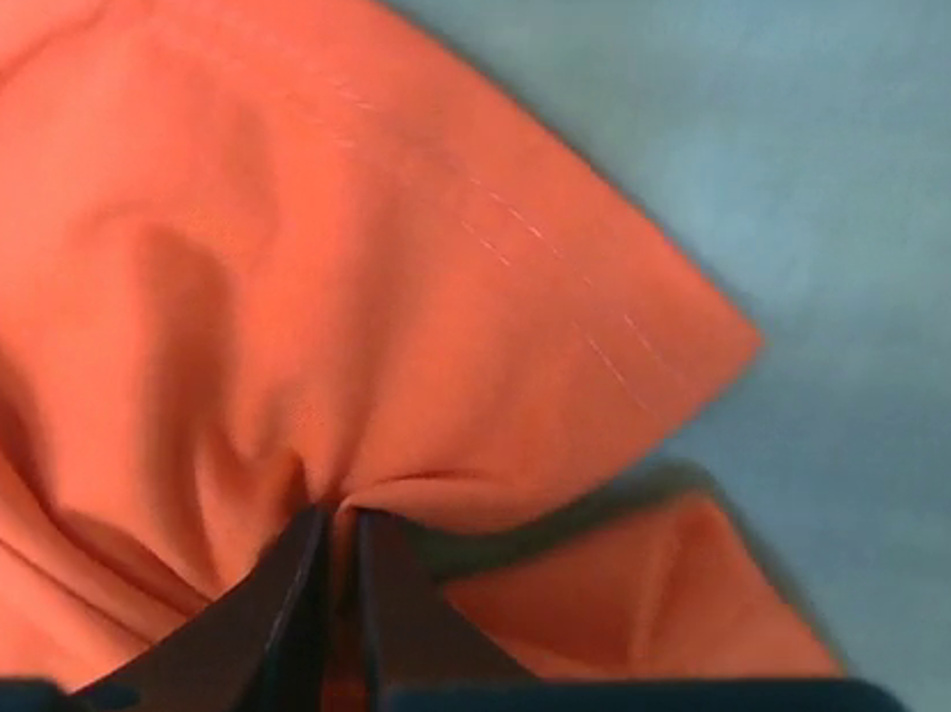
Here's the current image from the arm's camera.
Current distance from fingertips to the orange fabric near <97, 242>? A rough figure will do. Spell it out.
Answer:
Six centimetres
